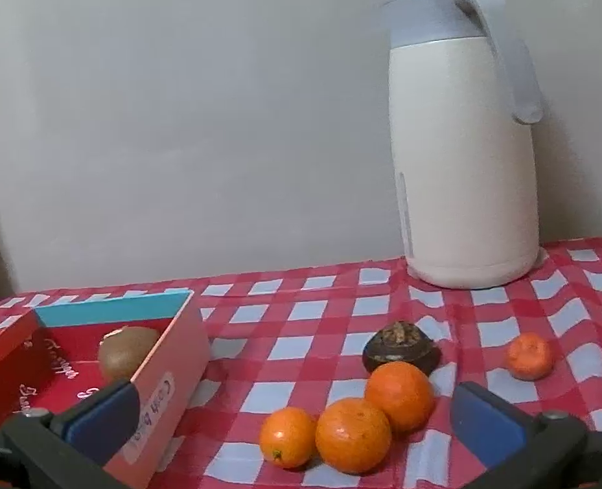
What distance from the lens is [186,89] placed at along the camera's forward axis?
20.34 inches

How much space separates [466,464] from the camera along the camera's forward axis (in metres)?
0.207

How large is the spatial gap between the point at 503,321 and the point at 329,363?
0.424ft

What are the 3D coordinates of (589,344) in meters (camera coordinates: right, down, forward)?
(0.178, 0.059, 0.255)

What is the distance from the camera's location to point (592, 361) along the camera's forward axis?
0.241m

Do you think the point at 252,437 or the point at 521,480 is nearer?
the point at 521,480

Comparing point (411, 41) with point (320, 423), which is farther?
point (411, 41)

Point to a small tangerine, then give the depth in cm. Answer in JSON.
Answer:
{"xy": [529, 355], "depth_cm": 25.4}

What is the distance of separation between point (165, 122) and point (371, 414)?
1.419 ft

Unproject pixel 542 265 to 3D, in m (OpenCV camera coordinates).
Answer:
(0.213, 0.016, 0.389)

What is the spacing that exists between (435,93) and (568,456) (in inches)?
12.47

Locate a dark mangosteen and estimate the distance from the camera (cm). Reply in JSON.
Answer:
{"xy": [400, 347], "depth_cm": 28.3}

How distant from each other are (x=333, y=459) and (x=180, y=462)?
0.092 meters

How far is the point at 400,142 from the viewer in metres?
0.384

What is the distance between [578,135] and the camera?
1.426 feet

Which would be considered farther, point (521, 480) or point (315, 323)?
point (315, 323)

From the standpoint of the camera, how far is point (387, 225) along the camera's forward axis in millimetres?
514

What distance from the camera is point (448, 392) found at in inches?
10.01

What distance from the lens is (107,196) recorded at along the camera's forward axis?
1.915 feet
